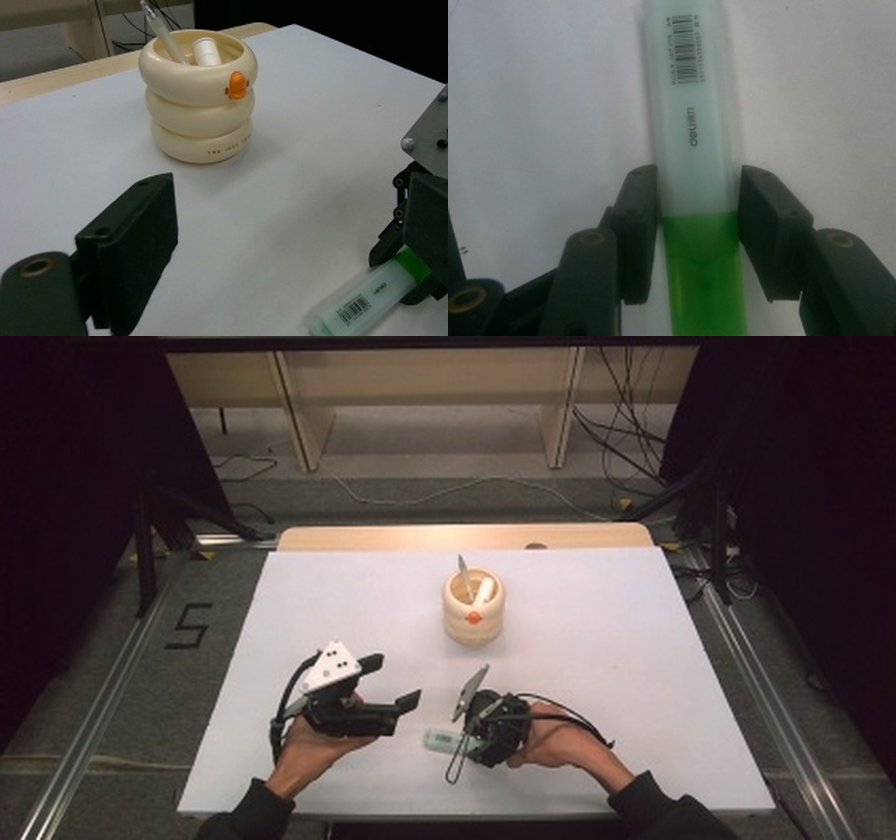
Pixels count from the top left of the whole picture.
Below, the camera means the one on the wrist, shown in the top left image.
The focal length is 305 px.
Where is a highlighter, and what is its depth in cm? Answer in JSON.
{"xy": [363, 305], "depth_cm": 19.6}
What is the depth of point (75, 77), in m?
0.431
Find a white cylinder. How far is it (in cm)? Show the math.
Position in the image: (208, 49)
Opposite edges: (193, 51), (217, 51)
Span in the image = 217 − 193 = 24 px
True span ≈ 2.3 cm
Depth = focal length × true span / span in the image = 305 × 2.3 / 24 = 29.2 cm
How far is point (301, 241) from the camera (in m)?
0.246
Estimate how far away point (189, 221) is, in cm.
24.8
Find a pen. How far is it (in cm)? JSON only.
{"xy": [160, 32], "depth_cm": 26.3}
